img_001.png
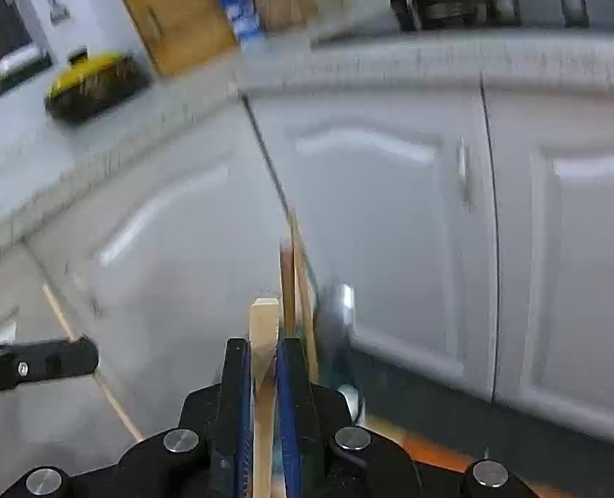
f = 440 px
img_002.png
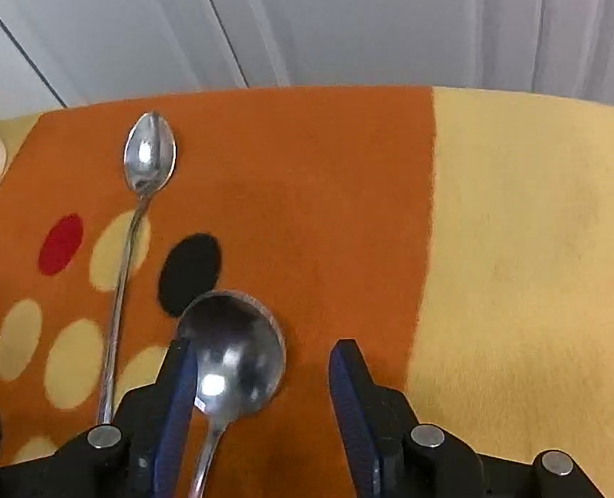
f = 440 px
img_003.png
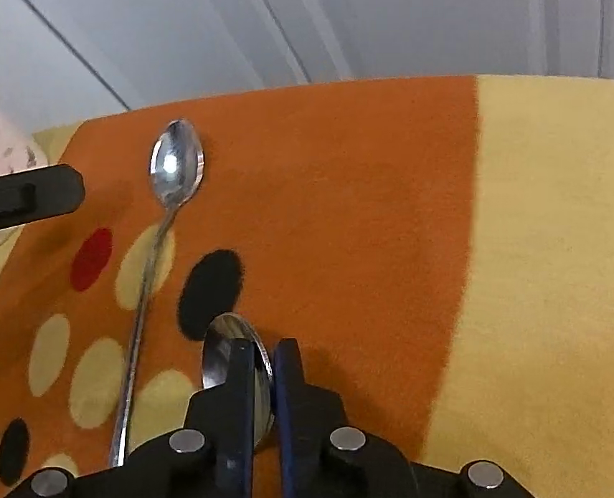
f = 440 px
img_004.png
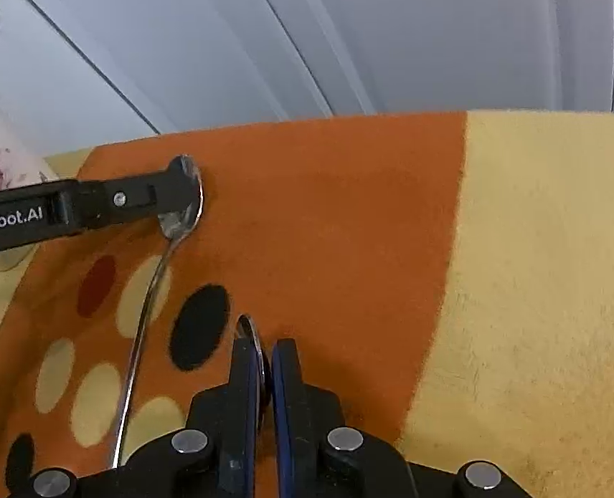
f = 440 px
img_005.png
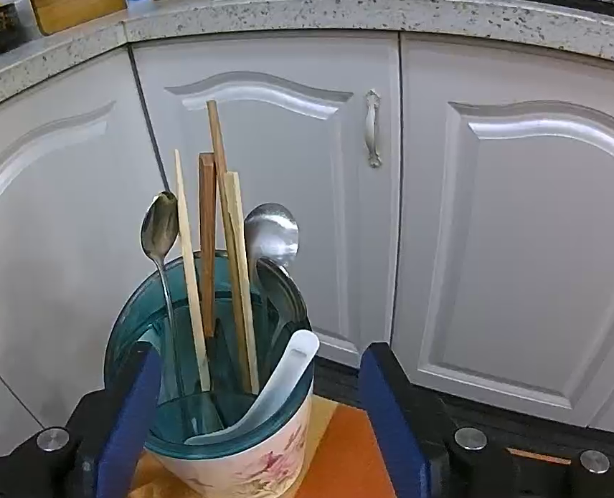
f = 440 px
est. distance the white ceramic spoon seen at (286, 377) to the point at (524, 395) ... 0.686 m.
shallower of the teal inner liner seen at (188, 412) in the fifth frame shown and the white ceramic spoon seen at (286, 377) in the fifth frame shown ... The white ceramic spoon.
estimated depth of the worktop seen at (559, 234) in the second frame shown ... 0.144 m.
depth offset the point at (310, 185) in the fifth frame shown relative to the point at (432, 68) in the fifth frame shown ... 0.188 m.
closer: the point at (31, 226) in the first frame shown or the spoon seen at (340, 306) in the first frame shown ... The spoon seen at (340, 306) in the first frame shown.
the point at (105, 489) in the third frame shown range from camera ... 0.064 m.
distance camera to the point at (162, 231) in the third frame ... 0.185 m.
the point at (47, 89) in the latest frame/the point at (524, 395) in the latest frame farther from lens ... The point at (524, 395) in the latest frame.
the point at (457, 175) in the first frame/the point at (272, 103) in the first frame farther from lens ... The point at (272, 103) in the first frame.
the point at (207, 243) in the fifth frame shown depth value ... 0.257 m.
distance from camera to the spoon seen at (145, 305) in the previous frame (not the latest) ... 0.184 m.
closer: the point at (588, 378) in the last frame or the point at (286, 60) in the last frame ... The point at (286, 60) in the last frame.
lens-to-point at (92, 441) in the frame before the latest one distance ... 0.161 m.
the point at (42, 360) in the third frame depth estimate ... 0.179 m.
